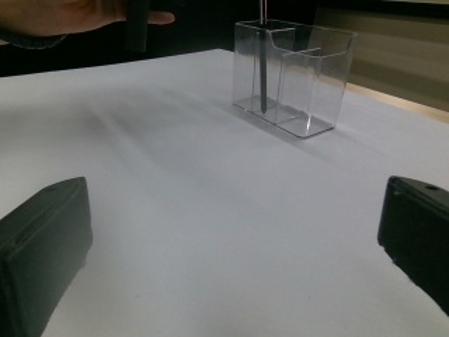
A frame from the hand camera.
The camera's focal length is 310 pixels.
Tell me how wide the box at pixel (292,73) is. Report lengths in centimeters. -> 13.0 centimeters.
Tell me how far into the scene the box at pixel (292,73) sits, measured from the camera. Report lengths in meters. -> 0.302 meters.
